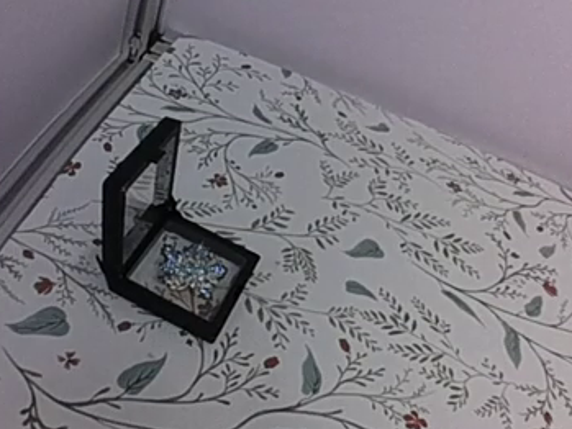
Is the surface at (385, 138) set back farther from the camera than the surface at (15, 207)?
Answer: yes
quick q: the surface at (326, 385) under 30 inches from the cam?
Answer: yes
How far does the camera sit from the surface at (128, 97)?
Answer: 17.3 inches
